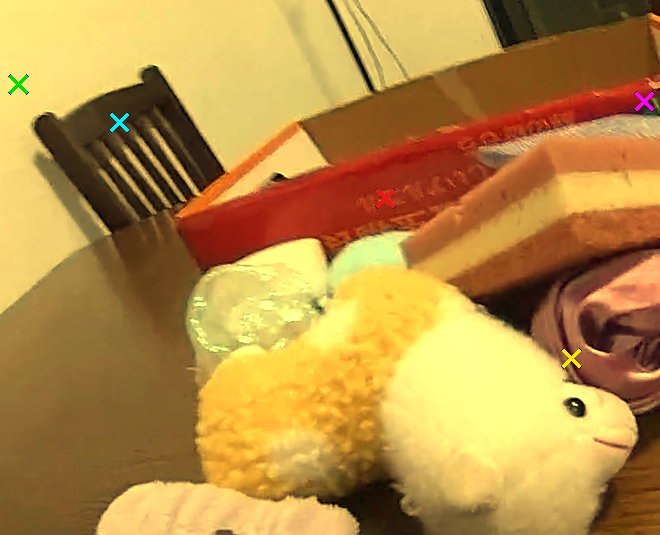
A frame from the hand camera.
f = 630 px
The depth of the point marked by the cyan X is 1113 millimetres.
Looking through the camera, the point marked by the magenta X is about 258 millimetres away.
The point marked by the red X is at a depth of 325 millimetres.
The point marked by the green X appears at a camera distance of 966 millimetres.
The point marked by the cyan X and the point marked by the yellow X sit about 1093 millimetres from each other.
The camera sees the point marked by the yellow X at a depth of 168 millimetres.
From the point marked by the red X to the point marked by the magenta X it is 141 millimetres.
